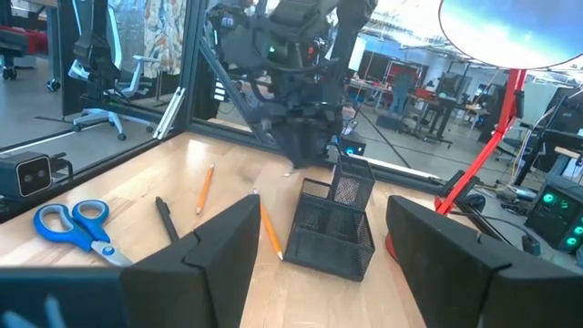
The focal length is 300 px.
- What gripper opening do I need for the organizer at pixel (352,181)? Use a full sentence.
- The span of the organizer at pixel (352,181) from edge to edge is 6.4 cm.
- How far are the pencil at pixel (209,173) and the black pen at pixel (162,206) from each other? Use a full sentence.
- In the real scene, the pencil at pixel (209,173) and the black pen at pixel (162,206) are separated by 15.9 cm, point to point.
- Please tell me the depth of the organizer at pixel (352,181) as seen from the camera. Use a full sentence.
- By my estimate, the organizer at pixel (352,181) is 47.5 cm from the camera.
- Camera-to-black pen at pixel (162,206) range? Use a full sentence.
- From the lens, the black pen at pixel (162,206) is about 42.8 cm away.
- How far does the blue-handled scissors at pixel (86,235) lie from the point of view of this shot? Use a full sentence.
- The blue-handled scissors at pixel (86,235) have a depth from the camera of 34.0 cm.
